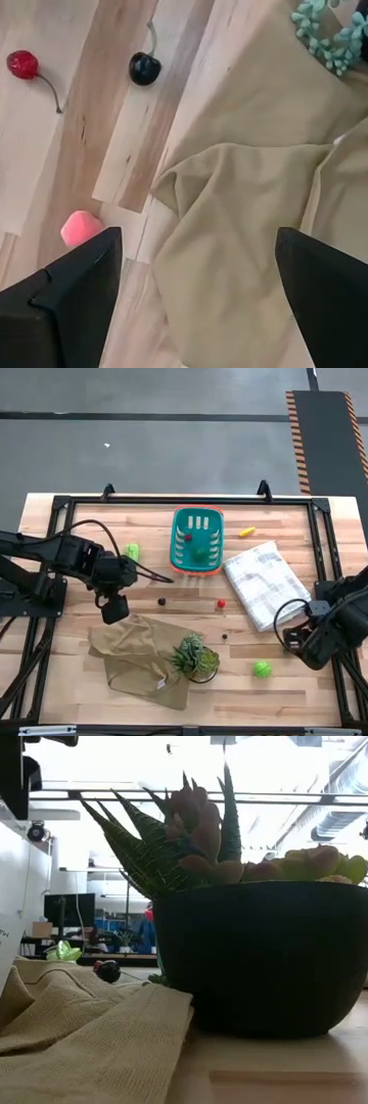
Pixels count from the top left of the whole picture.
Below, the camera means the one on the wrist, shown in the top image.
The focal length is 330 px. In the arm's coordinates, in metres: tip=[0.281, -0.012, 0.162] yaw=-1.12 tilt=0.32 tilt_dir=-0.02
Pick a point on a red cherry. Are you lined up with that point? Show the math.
Red cherry: pixel (22, 65)
Going straight down, the gripper lands at: (157, 196)
Offset right in the picture ≈ -0.102 m
Offset up in the picture ≈ 0.104 m
Picture right, in the arm's axes = (cos(yaw), sin(yaw)) = (cos(-1.12), sin(-1.12)) = (0.436, -0.900)
Picture up, in the arm's axes = (-sin(yaw), cos(yaw)) = (0.900, 0.436)
Move = offset right × picture right + offset up × picture up = -0.102 × (0.436, -0.900) + 0.104 × (0.900, 0.436) = (0.049, 0.137) m
Goal = tip + move = (0.281, -0.012) + (0.049, 0.137) = (0.330, 0.125) m
Length of the move = √(0.049² + 0.137²) = 0.145 m
Lined up (within 0.02 m)? 0.145 ≥ 0.02, so no
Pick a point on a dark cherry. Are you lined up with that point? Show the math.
Dark cherry: pixel (144, 70)
Going straight down, the gripper lands at: (157, 196)
Offset right in the picture ≈ -0.011 m
Offset up in the picture ≈ 0.102 m
Picture right, in the arm's axes = (cos(yaw), sin(yaw)) = (cos(-1.12), sin(-1.12)) = (0.436, -0.900)
Picture up, in the arm's axes = (-sin(yaw), cos(yaw)) = (0.900, 0.436)
Move = offset right × picture right + offset up × picture up = -0.011 × (0.436, -0.900) + 0.102 × (0.900, 0.436) = (0.087, 0.054) m
Goal = tip + move = (0.281, -0.012) + (0.087, 0.054) = (0.368, 0.042) m
Length of the move = √(0.087² + 0.054²) = 0.102 m
Lined up (within 0.02 m)? 0.102 ≥ 0.02, so no
